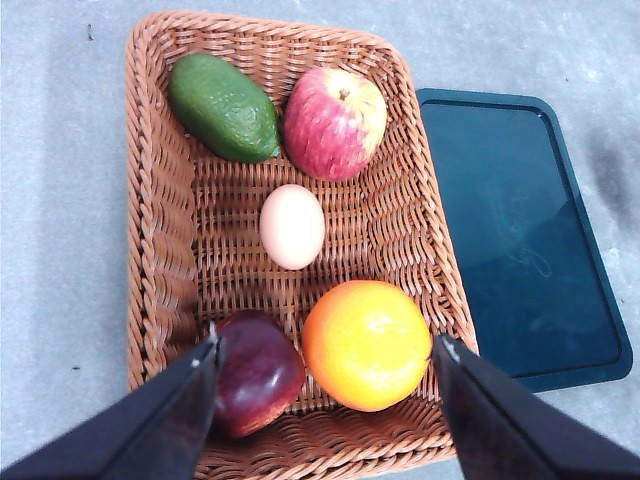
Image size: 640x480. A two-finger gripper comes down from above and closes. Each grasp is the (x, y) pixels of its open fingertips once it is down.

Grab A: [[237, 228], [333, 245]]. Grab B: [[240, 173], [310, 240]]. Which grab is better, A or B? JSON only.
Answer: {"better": "A", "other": "finger_hits_object"}

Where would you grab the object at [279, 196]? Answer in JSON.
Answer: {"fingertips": [[242, 231], [329, 236]]}

